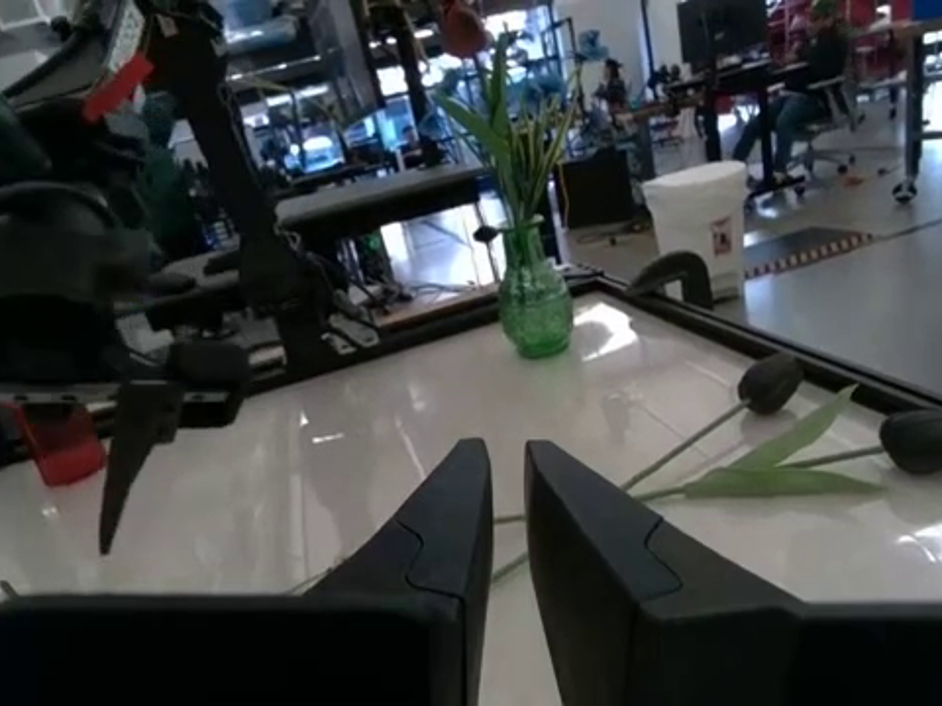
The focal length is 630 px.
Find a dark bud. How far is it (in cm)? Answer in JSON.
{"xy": [929, 438], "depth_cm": 34.5}
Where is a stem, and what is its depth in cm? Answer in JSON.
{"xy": [685, 444], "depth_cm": 42.8}
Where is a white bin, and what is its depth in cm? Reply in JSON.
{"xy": [693, 197], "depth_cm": 293.9}
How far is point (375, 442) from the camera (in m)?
0.547
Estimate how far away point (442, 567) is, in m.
0.062
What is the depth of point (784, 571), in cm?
30.9
